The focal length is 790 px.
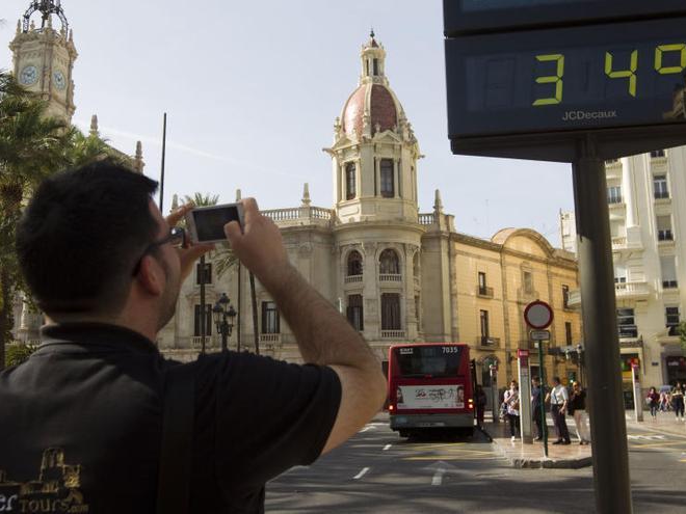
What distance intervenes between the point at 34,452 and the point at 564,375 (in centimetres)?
6108

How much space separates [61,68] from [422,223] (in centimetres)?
3420

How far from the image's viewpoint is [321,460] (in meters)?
15.9

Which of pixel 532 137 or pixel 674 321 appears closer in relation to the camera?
pixel 532 137

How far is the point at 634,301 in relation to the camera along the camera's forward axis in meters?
47.3

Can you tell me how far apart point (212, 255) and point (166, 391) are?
4680 cm

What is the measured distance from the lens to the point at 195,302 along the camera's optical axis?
52180mm

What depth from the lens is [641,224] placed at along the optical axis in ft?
157

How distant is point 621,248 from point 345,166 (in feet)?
58.4

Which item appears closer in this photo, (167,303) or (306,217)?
(167,303)

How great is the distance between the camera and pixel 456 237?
52187 millimetres

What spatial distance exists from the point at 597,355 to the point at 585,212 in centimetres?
85

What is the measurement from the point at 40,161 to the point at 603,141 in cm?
2025

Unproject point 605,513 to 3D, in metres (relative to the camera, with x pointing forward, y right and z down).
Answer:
(4.43, 1.47, 1.44)

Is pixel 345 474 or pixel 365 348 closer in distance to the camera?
pixel 365 348

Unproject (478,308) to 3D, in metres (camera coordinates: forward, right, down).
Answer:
(53.66, 9.22, 3.53)

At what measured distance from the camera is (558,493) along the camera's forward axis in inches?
406

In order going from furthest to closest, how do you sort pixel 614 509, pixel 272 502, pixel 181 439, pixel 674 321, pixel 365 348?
pixel 674 321 > pixel 272 502 > pixel 614 509 > pixel 365 348 > pixel 181 439

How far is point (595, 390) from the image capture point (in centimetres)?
458

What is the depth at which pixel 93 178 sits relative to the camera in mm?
1761

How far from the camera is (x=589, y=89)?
4650mm

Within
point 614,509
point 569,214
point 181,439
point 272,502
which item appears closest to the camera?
point 181,439

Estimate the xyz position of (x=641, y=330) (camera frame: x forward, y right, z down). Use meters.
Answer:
(46.85, 17.71, 4.38)
